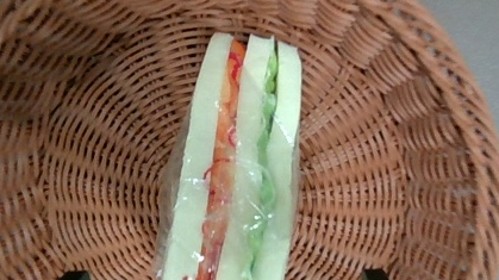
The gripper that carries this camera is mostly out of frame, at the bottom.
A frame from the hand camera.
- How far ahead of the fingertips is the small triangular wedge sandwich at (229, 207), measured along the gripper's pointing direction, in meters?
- Something like 0.034 meters.
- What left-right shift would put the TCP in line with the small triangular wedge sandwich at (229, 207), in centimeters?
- Best guess: 1.1 centimeters to the left.
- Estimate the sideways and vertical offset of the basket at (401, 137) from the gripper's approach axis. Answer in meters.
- Shift 0.079 meters to the right and 0.031 meters up.
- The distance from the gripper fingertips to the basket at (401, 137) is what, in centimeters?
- Close to 13.6 centimeters.
